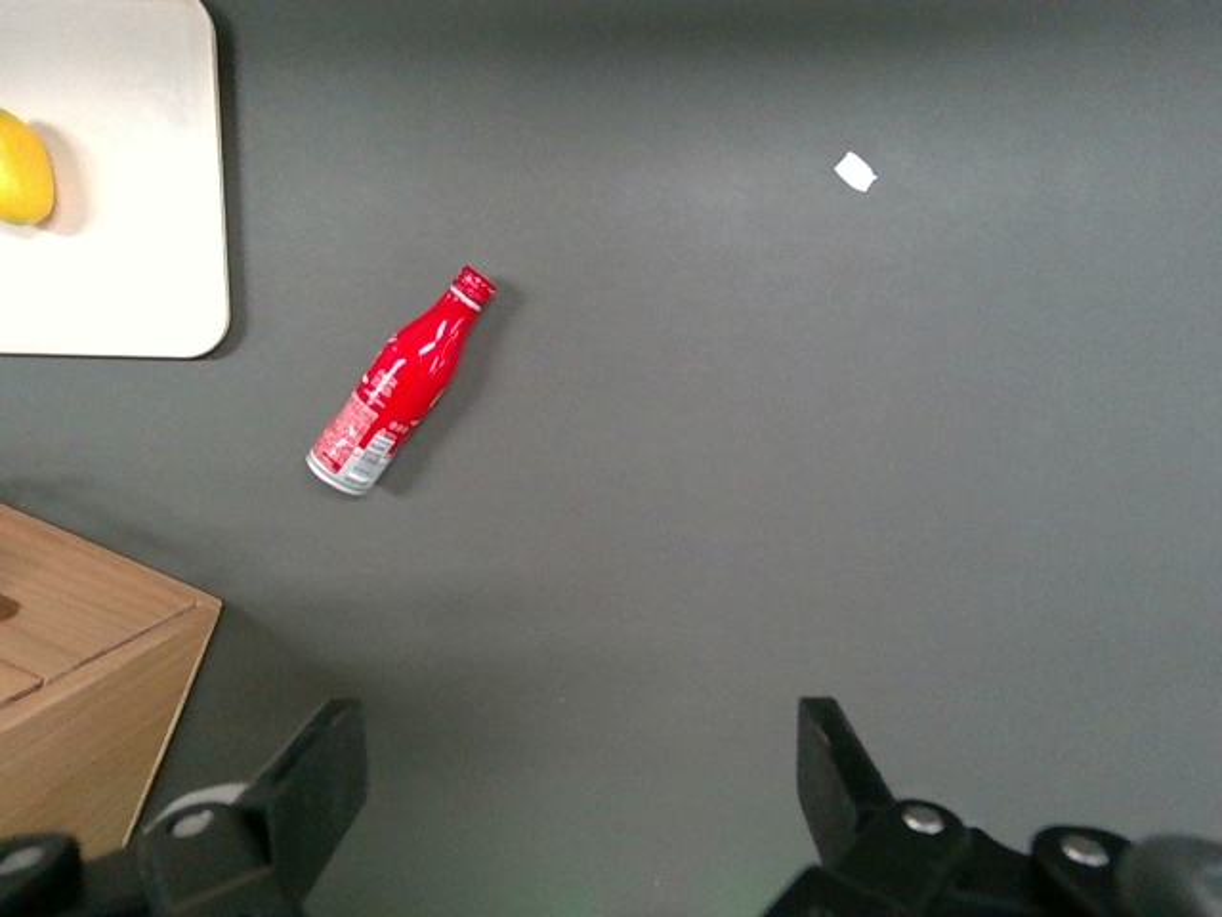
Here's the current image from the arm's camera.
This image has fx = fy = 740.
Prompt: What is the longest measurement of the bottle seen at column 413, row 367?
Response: The estimate for the length of the bottle seen at column 413, row 367 is 0.185 meters.

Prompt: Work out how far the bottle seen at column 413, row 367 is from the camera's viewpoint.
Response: The bottle seen at column 413, row 367 sits 0.516 meters from the camera.

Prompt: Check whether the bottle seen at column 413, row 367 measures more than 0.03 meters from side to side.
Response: Yes.

